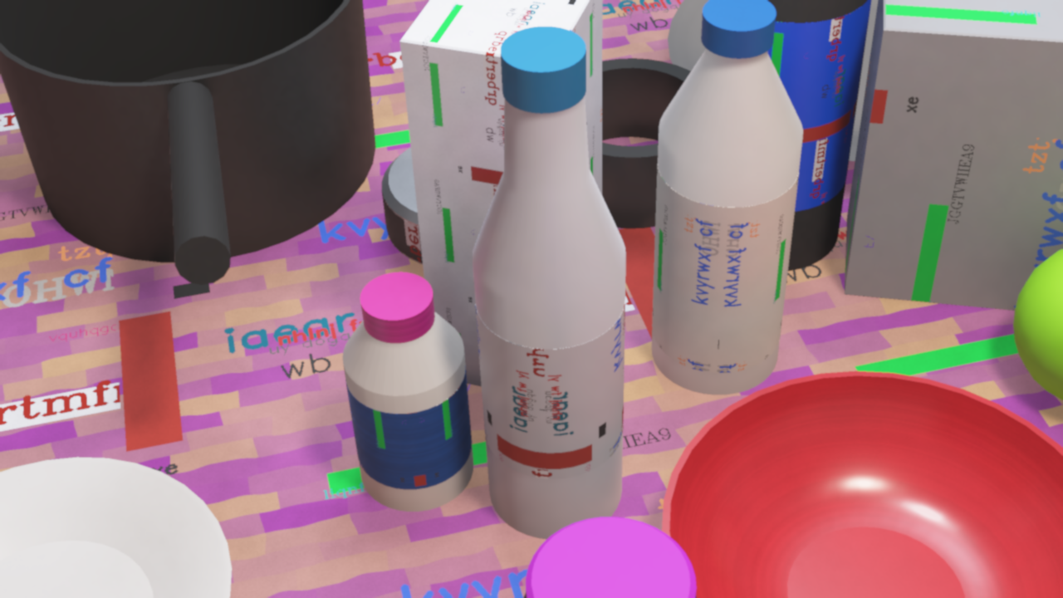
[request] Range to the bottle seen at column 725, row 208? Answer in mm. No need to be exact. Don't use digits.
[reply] six hundred thirty-one millimetres
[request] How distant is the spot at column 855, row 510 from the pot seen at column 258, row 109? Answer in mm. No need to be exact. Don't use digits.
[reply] three hundred fifty-two millimetres
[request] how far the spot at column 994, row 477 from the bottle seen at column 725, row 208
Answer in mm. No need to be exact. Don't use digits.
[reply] one hundred sixty-four millimetres
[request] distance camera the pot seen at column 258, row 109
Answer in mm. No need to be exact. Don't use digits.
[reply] seven hundred forty-two millimetres
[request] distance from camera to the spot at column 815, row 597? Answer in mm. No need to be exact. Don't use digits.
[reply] six hundred eleven millimetres
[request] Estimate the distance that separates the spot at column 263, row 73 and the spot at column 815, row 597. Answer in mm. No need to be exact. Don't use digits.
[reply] three hundred sixty-six millimetres
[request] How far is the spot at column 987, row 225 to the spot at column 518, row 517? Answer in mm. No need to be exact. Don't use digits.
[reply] two hundred seventy-one millimetres
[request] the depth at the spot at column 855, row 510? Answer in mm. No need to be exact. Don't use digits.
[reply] six hundred forty-four millimetres
